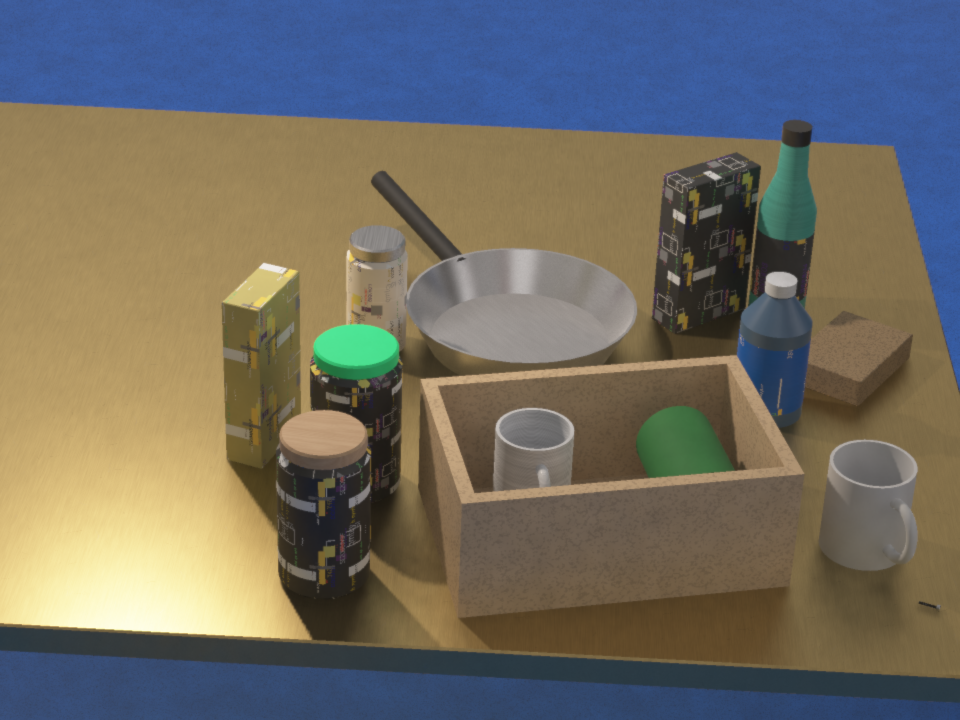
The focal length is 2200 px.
1. distance from camera to pixel 340,316? Give it in feet.
Approx. 7.7 feet
2. Is the separation between the jar @ 363,393 and the camera under 3 feet?
No
3. Taking 18 feet as the threshold, is pixel 29,270 beyond it from the camera?
No
4. The bottle @ 777,347 to the jar @ 363,393, how far? Give it in feet.
Approx. 1.4 feet
5. quick q: the box @ 261,362 farther from cam than the pan @ 510,303?
No
6. How far apart, point to point, are the box @ 261,362 and the pan @ 510,303? Give it in feet.
Approx. 1.4 feet
7. How far off is pixel 629,491 from whoever took this picture? Give it in feet.
Approx. 6.1 feet
8. Pixel 816,485 or pixel 386,75: which one is nearer the camera?
Pixel 816,485
